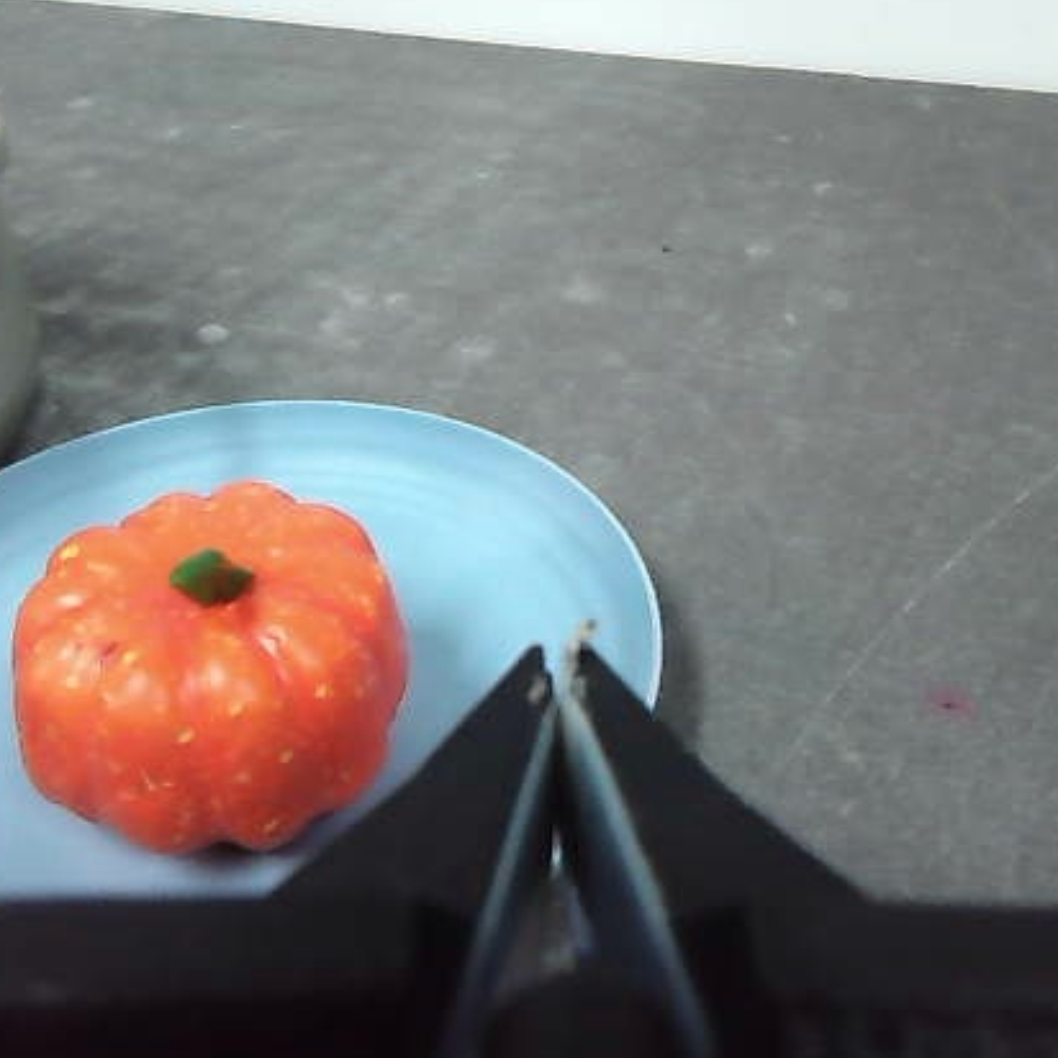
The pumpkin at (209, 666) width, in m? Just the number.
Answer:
0.076
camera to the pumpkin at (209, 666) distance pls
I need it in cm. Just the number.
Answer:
22.0
